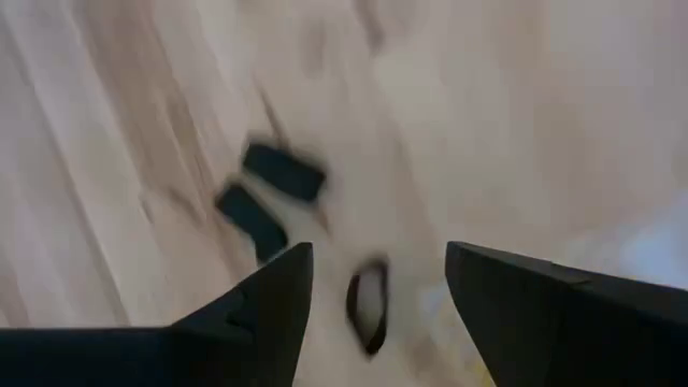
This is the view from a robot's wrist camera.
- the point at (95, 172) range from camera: 237 mm.
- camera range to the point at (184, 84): 218 mm.
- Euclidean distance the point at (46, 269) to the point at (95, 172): 87 mm.
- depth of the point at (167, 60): 218 mm.
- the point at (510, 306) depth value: 74 mm.
